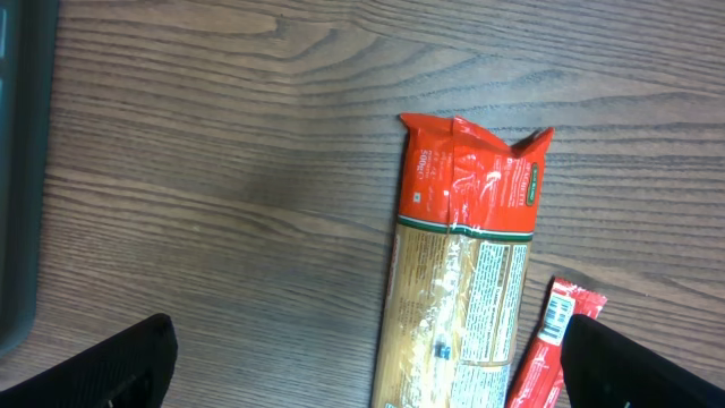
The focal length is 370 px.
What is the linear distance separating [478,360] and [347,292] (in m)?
0.09

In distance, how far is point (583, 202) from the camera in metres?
0.24

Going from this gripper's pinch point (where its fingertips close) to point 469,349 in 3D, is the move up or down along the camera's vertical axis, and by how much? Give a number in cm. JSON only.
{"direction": "down", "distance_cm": 5.3}

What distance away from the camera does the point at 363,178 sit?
245 millimetres

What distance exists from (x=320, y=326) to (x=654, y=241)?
234 mm

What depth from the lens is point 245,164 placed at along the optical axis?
0.25 m

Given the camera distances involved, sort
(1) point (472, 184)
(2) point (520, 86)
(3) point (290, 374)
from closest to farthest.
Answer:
(1) point (472, 184) < (2) point (520, 86) < (3) point (290, 374)

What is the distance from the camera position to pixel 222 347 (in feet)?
0.86

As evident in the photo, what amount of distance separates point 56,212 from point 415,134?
0.829 feet

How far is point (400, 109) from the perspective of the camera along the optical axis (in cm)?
23.9

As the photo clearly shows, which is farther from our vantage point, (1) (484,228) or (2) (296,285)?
(2) (296,285)

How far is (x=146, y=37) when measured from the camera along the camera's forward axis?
0.781ft

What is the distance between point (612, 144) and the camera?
0.780 feet

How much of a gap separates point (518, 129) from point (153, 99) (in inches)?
9.49

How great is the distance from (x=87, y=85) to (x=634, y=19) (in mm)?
357

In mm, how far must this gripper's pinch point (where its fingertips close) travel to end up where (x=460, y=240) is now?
129

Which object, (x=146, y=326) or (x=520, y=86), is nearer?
(x=146, y=326)

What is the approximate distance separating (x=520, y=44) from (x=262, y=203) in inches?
7.75

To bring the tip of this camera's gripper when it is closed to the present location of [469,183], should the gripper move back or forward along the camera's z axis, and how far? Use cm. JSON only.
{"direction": "forward", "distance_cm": 11.2}

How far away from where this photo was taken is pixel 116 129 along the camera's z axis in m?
0.25

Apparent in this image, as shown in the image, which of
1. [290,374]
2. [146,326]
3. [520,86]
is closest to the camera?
[146,326]

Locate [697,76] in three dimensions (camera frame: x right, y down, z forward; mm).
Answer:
(211, -82, 231)

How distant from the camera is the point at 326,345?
10.22 inches

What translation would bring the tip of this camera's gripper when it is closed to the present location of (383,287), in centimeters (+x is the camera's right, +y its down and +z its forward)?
(1.4, 2.3, 15.8)

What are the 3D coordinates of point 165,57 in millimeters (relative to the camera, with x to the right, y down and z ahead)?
(-130, -97, 239)

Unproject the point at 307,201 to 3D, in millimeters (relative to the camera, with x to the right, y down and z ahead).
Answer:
(-38, -3, 248)
